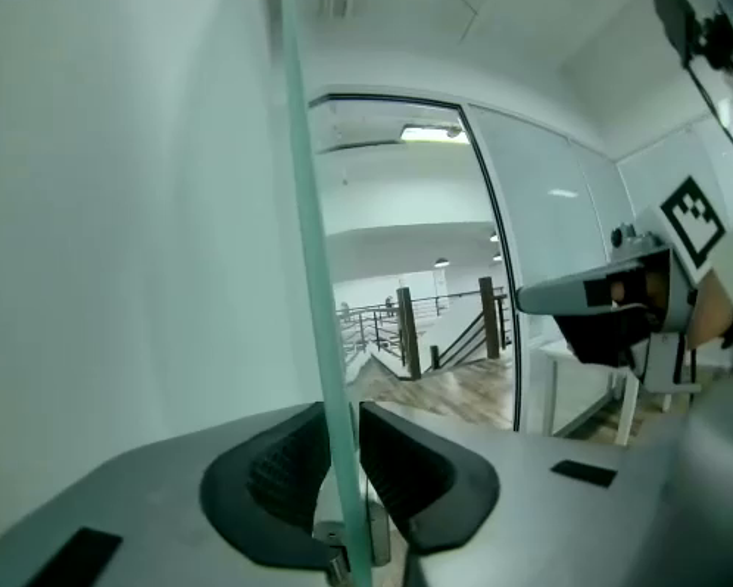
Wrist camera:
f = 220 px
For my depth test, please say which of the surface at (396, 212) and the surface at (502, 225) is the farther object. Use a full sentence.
Of the surface at (396, 212) and the surface at (502, 225), the more distant from the viewpoint is the surface at (396, 212).
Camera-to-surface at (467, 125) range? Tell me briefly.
The surface at (467, 125) is at a depth of 1.19 m.
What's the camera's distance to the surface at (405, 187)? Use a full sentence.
The distance between the lens and the surface at (405, 187) is 3.12 m.
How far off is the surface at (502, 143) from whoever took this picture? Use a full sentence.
As far as I can tell, the surface at (502, 143) is 1.23 m from the camera.
